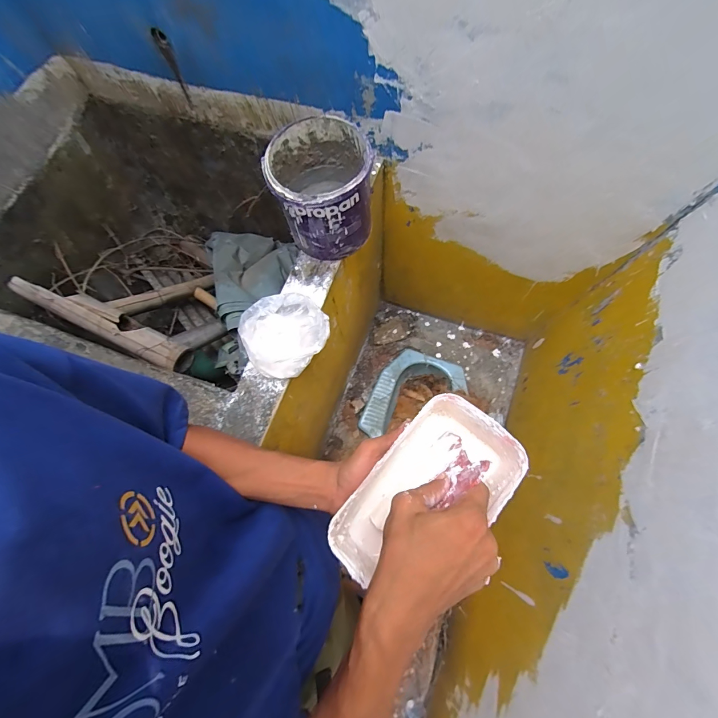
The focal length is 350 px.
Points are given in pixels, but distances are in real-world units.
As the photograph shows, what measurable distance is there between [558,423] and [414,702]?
1017 millimetres

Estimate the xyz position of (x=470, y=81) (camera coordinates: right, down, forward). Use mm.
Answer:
(190, -474, 597)

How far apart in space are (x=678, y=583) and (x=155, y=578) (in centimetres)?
60.7

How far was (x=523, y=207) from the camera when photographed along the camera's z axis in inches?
31.93

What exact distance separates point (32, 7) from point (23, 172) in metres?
0.342

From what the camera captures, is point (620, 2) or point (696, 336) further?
point (696, 336)

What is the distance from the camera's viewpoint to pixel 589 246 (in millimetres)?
840

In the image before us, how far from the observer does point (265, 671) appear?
33.1cm

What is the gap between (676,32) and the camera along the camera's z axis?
46.3 cm

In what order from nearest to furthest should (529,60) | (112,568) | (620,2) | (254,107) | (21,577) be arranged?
(21,577) < (112,568) < (620,2) < (529,60) < (254,107)

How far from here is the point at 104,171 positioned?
1.060m

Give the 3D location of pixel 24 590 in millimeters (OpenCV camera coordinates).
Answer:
(-161, 112, 168)

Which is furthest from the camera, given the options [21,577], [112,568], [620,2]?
[620,2]

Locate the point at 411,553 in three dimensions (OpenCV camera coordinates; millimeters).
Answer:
(38, 141, 252)

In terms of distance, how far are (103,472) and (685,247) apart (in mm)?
944

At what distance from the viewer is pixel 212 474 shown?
0.360 metres

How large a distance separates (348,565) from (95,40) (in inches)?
47.52

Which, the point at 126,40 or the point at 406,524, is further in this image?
the point at 126,40

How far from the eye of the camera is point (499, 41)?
52.7cm

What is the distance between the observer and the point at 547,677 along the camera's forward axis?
62.7 centimetres

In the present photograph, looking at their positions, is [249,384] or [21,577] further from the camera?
[249,384]

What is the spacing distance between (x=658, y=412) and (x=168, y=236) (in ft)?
5.016

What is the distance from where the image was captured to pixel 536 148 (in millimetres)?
679
